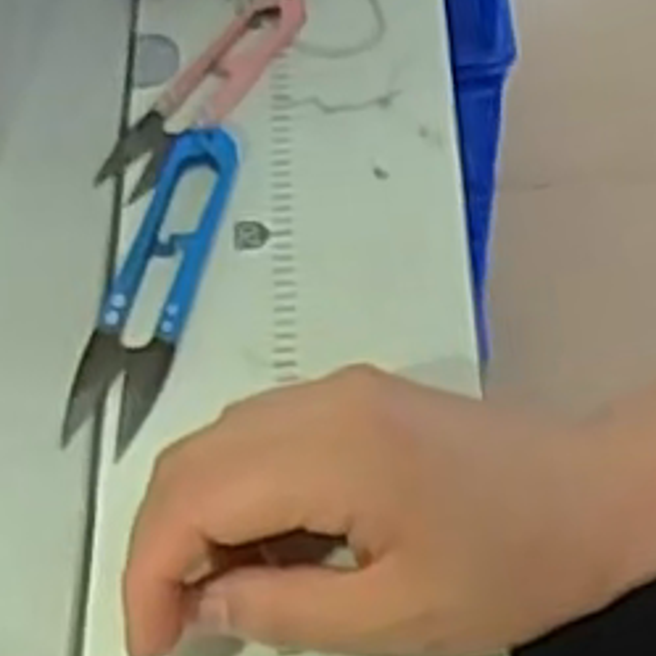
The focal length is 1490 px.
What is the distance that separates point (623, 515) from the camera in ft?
1.249

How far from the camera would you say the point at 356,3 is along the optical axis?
1.752 feet

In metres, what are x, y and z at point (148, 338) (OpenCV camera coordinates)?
(-0.054, 0.003, 0.461)

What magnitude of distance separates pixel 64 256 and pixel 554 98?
1.446 metres

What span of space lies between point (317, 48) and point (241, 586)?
0.721ft

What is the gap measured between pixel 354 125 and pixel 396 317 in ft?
0.260

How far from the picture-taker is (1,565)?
0.415 meters

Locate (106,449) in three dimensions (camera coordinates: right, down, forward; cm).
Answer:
(-6.3, 3.4, 43.8)

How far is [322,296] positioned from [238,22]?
117mm

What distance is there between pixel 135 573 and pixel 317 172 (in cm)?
17.6

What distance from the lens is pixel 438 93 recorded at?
50.5 cm

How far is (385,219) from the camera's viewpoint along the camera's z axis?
48.5cm

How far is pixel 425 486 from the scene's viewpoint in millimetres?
357

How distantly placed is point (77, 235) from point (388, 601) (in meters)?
0.180

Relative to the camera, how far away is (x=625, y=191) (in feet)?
4.749

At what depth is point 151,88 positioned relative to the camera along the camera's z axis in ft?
1.688

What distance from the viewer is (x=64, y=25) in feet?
1.718

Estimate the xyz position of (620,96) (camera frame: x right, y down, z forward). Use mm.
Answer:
(374, -296, 1869)
